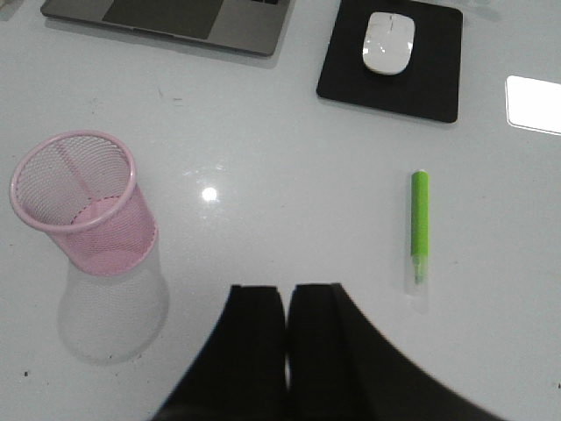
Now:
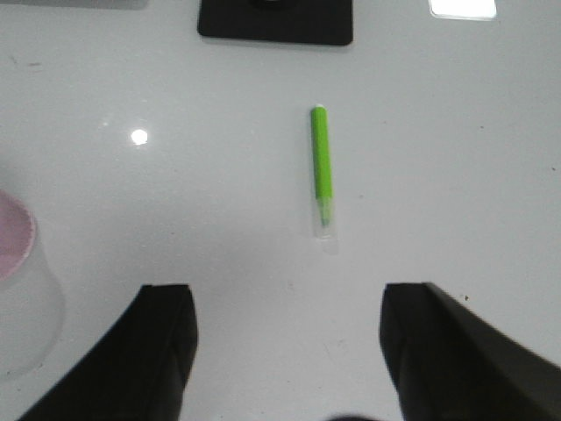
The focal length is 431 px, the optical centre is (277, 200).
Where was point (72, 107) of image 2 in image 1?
[202, 138]
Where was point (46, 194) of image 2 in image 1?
[169, 206]
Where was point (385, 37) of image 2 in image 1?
[488, 122]
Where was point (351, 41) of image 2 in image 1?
[455, 120]
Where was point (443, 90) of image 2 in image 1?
[542, 177]
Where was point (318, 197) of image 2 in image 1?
[413, 255]
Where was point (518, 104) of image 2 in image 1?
out of view
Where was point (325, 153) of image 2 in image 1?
[424, 214]
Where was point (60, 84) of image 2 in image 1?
[195, 118]
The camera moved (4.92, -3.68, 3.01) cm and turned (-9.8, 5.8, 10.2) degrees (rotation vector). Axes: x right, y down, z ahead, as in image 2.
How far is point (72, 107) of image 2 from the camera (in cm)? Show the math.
Same point in image 1: (202, 138)
Lens distortion: small
With the camera's turn undone = (202, 138) rotated by (9.8, -5.8, -10.2) degrees = (135, 77)
Shift in x = 135 - 72 = 63 px
Pixels from centre = 135 - 277 = -142 px
Depth = (focal length * move right - pixels from centre * move ahead) / shift = (431 * 4.92 - (-142) * 3.01) / 63 = (2120.52 - (-427.42)) / 63 = 2547.94 / 63 = 40.4 cm
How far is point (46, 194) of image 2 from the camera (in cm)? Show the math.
Same point in image 1: (169, 206)
Lens distortion: small
With the camera's turn undone = (169, 206) rotated by (9.8, -5.8, -10.2) degrees = (116, 155)
Shift in x = 116 - 46 = 70 px
Pixels from centre = 116 - 277 = -161 px
Depth = (focal length * move right - pixels from centre * move ahead) / shift = (431 * 4.92 - (-161) * 3.01) / 70 = (2120.52 - (-484.61)) / 70 = 2605.13 / 70 = 37.2 cm
